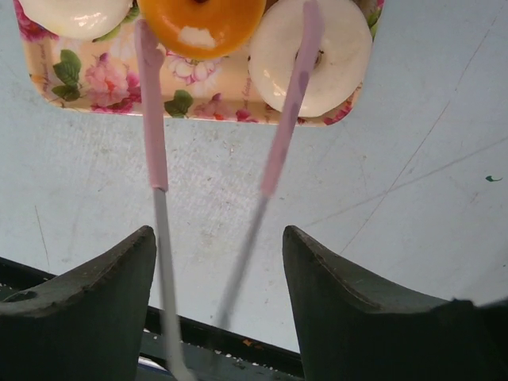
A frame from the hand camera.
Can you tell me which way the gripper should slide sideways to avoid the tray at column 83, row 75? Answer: Right.
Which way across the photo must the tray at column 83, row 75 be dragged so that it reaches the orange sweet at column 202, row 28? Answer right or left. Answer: Right.
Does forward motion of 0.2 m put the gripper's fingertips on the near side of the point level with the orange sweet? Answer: No.
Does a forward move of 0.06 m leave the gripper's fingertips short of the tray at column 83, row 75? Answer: Yes.
